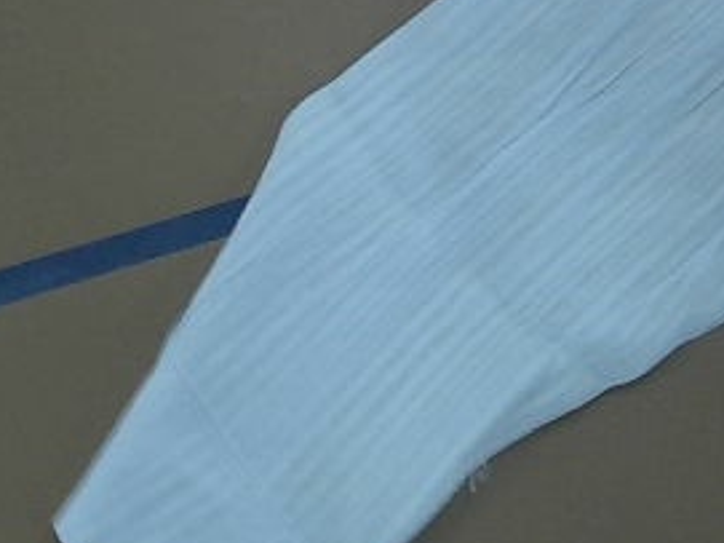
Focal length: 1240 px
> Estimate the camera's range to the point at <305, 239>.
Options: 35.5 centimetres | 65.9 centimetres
35.5 centimetres
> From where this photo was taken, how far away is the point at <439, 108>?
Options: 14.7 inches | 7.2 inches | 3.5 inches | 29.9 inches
14.7 inches
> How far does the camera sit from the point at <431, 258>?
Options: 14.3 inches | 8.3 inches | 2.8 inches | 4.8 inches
14.3 inches
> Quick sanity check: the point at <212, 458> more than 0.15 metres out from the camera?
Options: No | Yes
Yes
